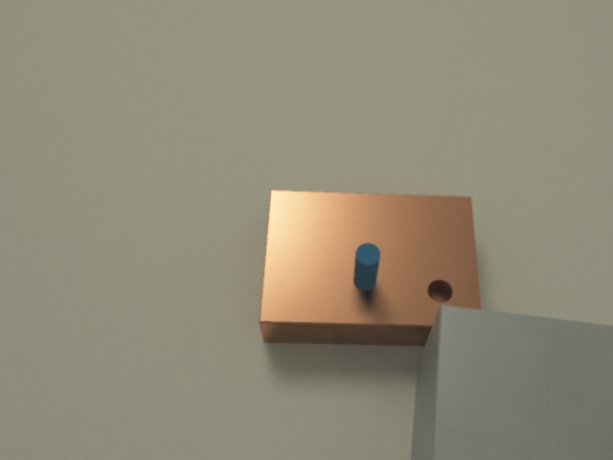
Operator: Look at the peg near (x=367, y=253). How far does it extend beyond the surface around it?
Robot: 2.3 cm
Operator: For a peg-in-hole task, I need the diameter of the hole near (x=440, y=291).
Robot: 1.0 cm
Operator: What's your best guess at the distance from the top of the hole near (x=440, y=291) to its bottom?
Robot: 0.8 cm
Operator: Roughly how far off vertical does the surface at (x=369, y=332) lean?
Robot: 0°
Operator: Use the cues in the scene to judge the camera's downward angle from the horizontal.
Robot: 60°
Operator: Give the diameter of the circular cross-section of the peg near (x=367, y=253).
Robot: 0.9 cm
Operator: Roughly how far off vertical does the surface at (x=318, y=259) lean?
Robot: 90°
